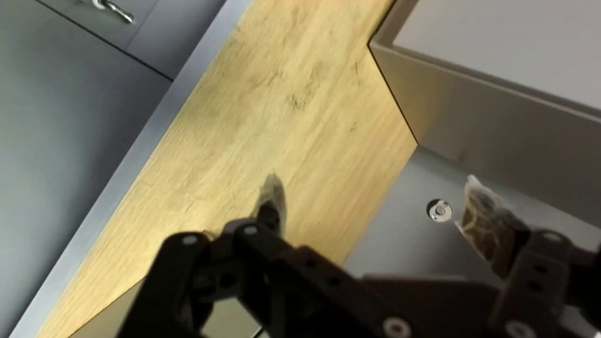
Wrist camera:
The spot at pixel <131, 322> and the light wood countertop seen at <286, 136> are 30.6 cm apart.
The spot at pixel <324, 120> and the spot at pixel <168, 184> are 20.5 cm apart.
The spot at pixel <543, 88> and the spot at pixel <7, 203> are 51.4 cm apart.
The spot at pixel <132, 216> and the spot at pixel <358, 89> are 30.2 cm apart.
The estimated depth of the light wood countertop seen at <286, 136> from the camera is 37.4 cm.
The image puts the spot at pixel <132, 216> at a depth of 27.1 cm.
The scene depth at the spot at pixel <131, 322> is 7.7 cm.
